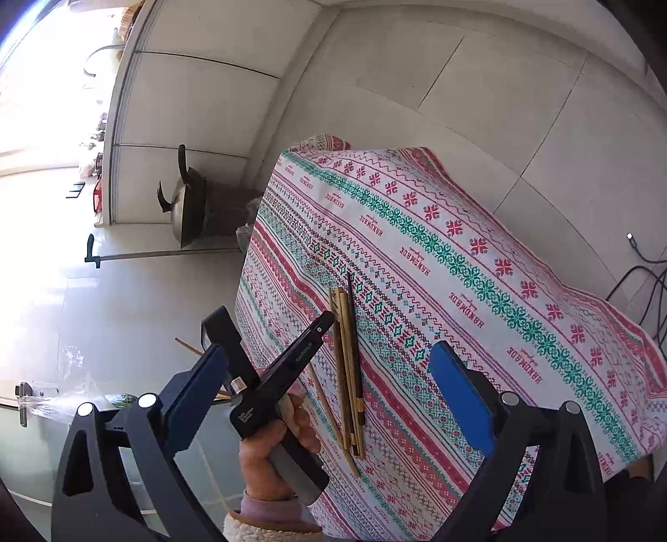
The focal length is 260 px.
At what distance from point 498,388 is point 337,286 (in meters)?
0.229

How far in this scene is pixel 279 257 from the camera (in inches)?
17.51

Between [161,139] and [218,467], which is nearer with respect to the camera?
[218,467]

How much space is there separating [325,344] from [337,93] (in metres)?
0.807

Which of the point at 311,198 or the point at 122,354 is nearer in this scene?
the point at 311,198

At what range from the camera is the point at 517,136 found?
32.6 cm

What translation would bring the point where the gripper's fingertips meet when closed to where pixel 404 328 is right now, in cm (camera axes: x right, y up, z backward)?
(7.5, -1.7, -12.1)

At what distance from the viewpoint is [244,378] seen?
0.211 m

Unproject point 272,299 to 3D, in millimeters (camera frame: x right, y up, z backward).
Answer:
(-105, -44, -470)

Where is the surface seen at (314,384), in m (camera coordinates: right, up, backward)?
(-0.023, -0.172, -0.384)

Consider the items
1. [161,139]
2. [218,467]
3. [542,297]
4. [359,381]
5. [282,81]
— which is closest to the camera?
[542,297]

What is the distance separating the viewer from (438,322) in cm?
22.0

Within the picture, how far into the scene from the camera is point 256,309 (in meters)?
0.538

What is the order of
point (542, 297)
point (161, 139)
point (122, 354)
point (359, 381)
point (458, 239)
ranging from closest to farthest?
point (542, 297), point (458, 239), point (359, 381), point (122, 354), point (161, 139)

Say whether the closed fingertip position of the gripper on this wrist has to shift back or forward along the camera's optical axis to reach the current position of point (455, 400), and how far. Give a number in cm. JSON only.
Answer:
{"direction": "back", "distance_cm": 4.4}

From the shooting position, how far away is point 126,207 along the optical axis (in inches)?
35.55

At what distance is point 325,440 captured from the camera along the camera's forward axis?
0.368 metres

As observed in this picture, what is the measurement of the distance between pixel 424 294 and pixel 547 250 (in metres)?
0.294

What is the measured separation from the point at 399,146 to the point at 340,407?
1.859 ft

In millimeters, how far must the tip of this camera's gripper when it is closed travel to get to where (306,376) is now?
308

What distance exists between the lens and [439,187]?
23.7cm

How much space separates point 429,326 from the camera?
229 millimetres

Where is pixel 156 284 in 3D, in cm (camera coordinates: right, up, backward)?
(-67.9, -3.5, -85.1)

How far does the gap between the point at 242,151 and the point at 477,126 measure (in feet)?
3.241

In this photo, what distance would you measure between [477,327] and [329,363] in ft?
0.728

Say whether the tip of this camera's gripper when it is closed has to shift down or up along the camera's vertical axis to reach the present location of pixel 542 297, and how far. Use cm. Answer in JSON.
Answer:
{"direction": "up", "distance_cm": 2.0}

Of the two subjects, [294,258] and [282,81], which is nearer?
[294,258]
